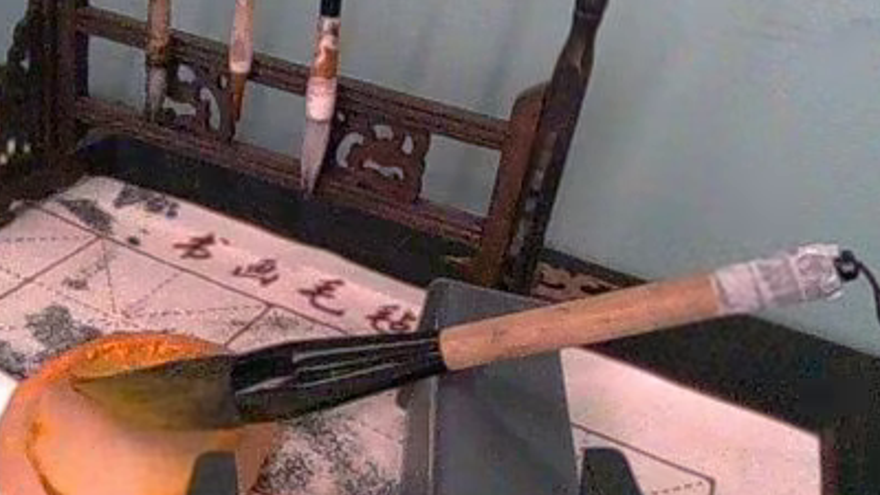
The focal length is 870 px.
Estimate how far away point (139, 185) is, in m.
0.484
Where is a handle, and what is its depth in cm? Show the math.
Pixel: (804, 273)
Edges: (440, 347), (836, 268)
Apparent size = sqrt((836 - 440)**2 + (347 - 268)**2) = 404 px
True size ~ 11.2 cm
Depth = focal length * true size / apparent size = 870 * 11.2 / 404 = 24.1 cm
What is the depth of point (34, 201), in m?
0.455
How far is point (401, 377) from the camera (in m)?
0.274
